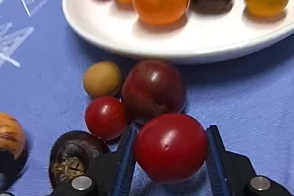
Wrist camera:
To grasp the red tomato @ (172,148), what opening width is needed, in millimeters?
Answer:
32 millimeters.
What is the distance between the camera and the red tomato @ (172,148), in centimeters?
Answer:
10.4 centimeters.
